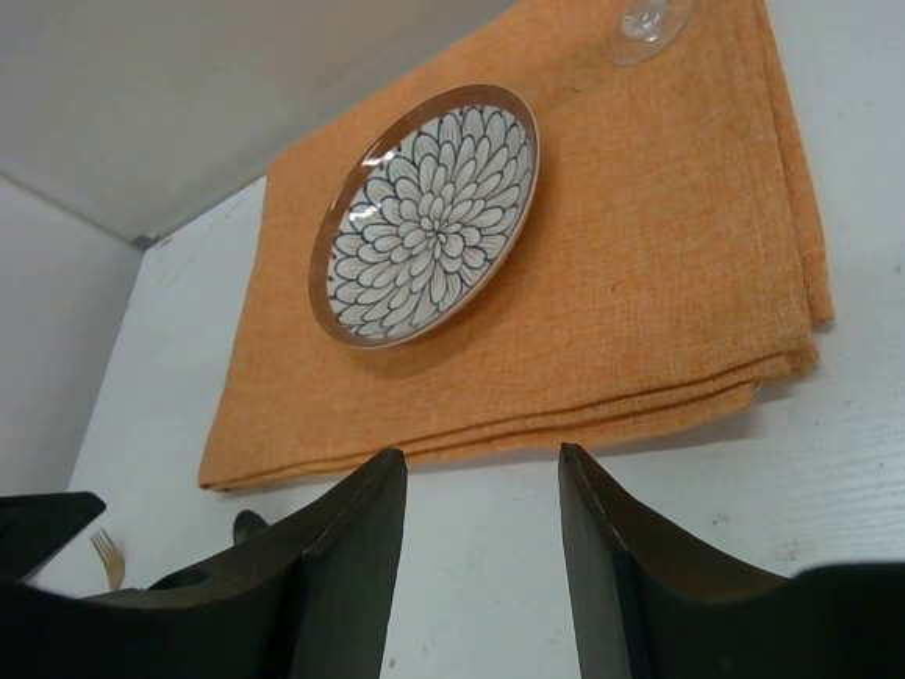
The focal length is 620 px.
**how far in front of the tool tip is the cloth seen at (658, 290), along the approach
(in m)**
0.159 metres

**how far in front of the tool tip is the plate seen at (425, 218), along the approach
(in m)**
0.302 metres

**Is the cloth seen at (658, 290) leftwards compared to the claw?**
no

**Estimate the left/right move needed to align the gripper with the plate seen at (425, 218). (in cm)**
left: 5.0 centimetres

